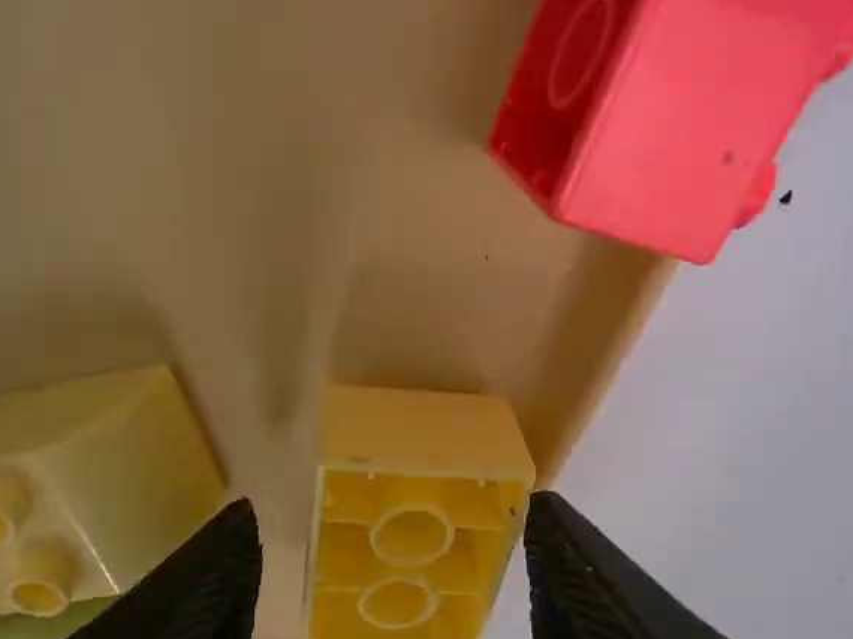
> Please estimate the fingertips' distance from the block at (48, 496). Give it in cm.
roughly 5.3cm
